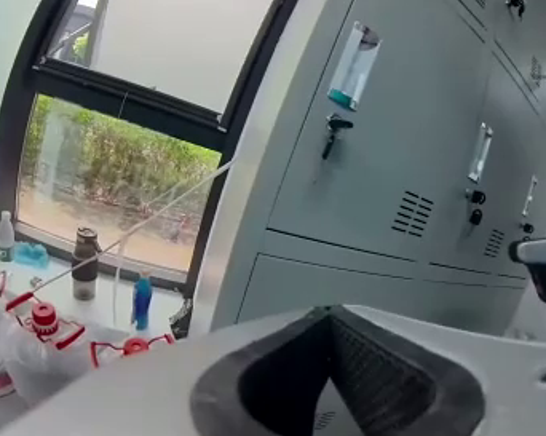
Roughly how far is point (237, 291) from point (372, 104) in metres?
0.285

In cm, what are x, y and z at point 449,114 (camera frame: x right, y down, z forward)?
(26.7, -15.7, 28.4)

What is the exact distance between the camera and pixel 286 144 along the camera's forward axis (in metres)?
0.254

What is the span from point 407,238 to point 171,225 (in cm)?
95.3

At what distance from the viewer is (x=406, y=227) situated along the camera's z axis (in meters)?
0.324

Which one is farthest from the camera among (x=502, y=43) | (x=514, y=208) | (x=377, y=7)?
(x=514, y=208)

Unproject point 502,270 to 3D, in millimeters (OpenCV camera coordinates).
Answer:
(565, 156, 441)

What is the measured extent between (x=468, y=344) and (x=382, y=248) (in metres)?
0.289

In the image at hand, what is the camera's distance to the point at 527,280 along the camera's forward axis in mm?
515

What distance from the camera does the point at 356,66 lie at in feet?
0.786

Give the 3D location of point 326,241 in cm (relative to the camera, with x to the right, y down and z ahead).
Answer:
(6.7, 3.1, 30.1)

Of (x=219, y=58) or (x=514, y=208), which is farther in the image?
(x=219, y=58)

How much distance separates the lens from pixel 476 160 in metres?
0.321

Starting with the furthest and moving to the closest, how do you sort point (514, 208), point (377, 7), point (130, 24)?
point (130, 24) > point (514, 208) > point (377, 7)

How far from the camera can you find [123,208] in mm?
962

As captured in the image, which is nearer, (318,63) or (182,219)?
(318,63)

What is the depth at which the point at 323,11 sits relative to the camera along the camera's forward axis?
0.214m

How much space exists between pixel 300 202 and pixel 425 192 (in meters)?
0.199

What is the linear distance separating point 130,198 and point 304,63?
37.67 inches

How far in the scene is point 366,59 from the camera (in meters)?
0.239

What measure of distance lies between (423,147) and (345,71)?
16.2cm

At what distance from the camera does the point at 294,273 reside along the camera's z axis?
304 mm

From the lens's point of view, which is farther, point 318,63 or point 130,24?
point 130,24
